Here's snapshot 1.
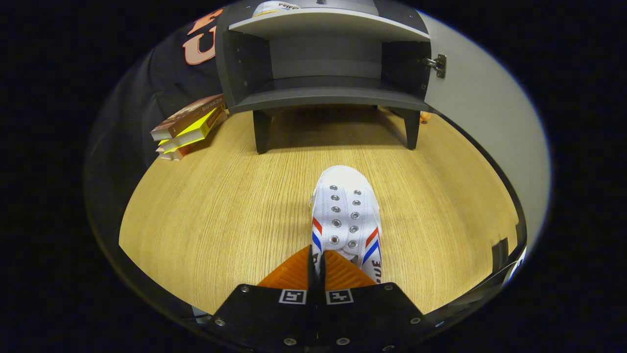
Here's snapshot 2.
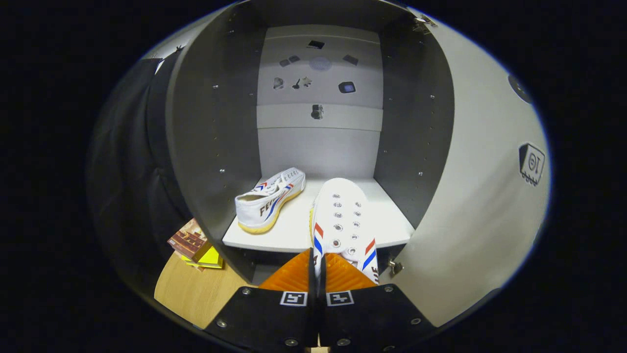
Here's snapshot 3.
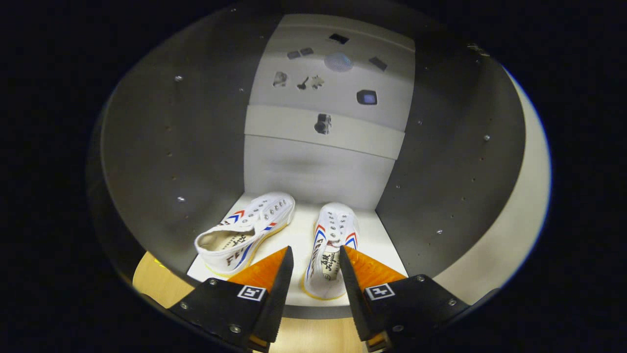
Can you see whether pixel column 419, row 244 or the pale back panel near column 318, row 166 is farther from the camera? the pale back panel near column 318, row 166
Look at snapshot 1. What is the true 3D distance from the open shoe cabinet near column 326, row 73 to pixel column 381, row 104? 29.2 centimetres
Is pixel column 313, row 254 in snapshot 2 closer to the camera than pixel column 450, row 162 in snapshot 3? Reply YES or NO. YES
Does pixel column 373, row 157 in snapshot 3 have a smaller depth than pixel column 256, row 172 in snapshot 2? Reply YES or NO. YES
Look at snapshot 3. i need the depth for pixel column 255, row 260 19.7 centimetres
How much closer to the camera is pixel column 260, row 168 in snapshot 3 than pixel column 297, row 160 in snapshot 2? 10.8 centimetres
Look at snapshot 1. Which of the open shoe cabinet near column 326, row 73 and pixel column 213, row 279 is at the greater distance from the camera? the open shoe cabinet near column 326, row 73
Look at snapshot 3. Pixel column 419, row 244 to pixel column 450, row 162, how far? 15.5 centimetres
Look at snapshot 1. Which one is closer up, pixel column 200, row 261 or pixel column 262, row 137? pixel column 200, row 261
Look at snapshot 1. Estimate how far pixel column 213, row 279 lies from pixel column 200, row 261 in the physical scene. 3.8 centimetres
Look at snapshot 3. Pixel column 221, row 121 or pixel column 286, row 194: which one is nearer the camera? pixel column 221, row 121
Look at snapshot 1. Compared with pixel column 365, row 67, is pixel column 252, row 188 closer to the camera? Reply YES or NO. YES
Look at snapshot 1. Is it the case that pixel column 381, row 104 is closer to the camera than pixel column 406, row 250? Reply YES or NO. NO
